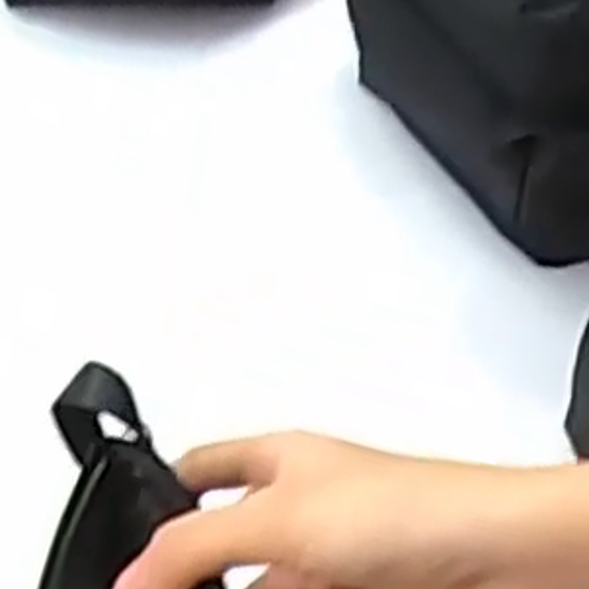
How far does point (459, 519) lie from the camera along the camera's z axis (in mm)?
334

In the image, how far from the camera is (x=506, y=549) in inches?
13.07

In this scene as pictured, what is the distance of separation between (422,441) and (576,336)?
0.094 meters

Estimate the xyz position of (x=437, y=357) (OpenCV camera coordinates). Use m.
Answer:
(0.073, 0.032, 0.624)

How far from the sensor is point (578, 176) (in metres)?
0.537

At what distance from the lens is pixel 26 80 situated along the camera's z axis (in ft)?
2.241

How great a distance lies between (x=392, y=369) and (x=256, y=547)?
29.7 cm

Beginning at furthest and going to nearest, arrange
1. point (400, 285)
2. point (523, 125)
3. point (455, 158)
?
point (400, 285)
point (455, 158)
point (523, 125)

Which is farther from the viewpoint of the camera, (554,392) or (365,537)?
(554,392)

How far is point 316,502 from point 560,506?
0.219 feet

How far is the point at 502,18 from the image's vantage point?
20.01 inches

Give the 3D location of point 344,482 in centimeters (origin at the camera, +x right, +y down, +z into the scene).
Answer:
(1.4, 5.4, 35.0)

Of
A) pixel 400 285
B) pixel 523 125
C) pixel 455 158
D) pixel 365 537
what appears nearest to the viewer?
pixel 365 537

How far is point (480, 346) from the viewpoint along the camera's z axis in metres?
0.615

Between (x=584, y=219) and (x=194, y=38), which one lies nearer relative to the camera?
(x=584, y=219)

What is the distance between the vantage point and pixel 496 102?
0.529 meters

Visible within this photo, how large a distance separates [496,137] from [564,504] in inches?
9.30

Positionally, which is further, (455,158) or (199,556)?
(455,158)

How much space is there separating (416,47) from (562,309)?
0.145 metres

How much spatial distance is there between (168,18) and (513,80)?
0.733 feet

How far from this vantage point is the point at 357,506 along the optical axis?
340 mm

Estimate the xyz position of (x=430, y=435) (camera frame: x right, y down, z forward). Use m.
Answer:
(0.068, 0.071, 0.619)

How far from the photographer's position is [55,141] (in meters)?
0.682
